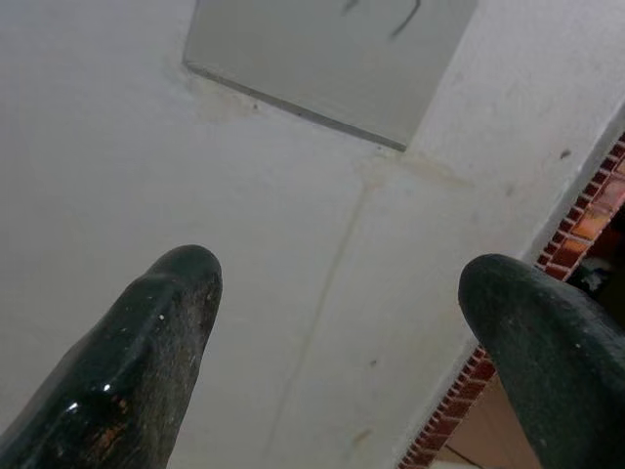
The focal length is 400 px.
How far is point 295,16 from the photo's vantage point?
0.438 meters

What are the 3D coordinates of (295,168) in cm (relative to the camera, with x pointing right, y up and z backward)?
(-2.5, 8.9, -51.8)

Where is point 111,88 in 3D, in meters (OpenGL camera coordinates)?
(-0.229, 0.169, -0.449)

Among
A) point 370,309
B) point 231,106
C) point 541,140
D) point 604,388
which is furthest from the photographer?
point 370,309

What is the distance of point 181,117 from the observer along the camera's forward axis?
0.472 meters

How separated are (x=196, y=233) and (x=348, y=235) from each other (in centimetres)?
20.9

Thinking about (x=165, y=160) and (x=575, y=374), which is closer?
(x=575, y=374)

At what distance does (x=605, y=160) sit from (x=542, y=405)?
616mm

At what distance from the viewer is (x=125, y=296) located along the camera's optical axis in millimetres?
73

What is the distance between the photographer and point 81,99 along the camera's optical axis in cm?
45.0

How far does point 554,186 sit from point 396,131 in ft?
0.860

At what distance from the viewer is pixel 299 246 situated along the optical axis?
56.9 centimetres

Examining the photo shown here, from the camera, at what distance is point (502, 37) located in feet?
1.578

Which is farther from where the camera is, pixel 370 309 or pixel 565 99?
pixel 370 309

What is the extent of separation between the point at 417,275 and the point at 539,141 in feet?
0.832

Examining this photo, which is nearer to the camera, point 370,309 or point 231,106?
point 231,106

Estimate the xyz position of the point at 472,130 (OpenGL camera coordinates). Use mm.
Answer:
(208, 142, -528)

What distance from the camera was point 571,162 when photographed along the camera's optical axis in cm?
57.0

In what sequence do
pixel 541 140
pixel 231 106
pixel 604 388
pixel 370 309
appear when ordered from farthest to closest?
1. pixel 370 309
2. pixel 541 140
3. pixel 231 106
4. pixel 604 388

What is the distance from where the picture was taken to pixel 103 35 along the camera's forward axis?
0.426m

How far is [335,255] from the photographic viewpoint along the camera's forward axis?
58.3cm

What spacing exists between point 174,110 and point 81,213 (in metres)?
0.182

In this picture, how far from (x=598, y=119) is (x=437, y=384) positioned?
19.63 inches
